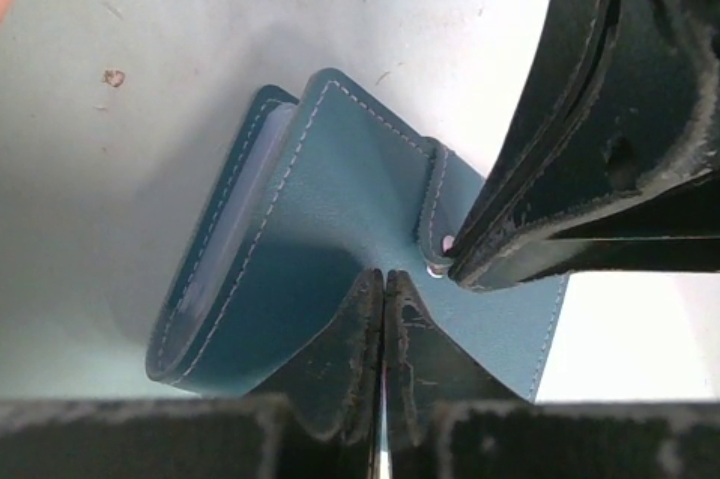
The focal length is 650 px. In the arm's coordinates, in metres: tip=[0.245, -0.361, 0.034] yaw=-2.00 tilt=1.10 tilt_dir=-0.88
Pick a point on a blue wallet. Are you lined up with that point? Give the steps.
Blue wallet: pixel (346, 195)
Where the gripper would land, going straight down: (320, 278)
Error right in the image ≈ -0.009 m (measured parallel to the ground, though from here the point appears right of the landing spot)
Error up in the image ≈ 0.020 m
Image right, in the arm's axes = (cos(yaw), sin(yaw)) = (cos(-2.00), sin(-2.00)) = (-0.416, -0.909)
Image up, in the arm's axes = (-sin(yaw), cos(yaw)) = (0.909, -0.416)
Move = error right × image right + error up × image up = -0.009 × (-0.416, -0.909) + 0.020 × (0.909, -0.416) = (0.022, 0.000) m
New position = tip + move = (0.245, -0.361) + (0.022, 0.000) = (0.267, -0.361) m
Distance to move = √(0.022² + 0.000²) = 0.022 m
Lined up (within 0.02 m)? 0.022 ≥ 0.02, so no
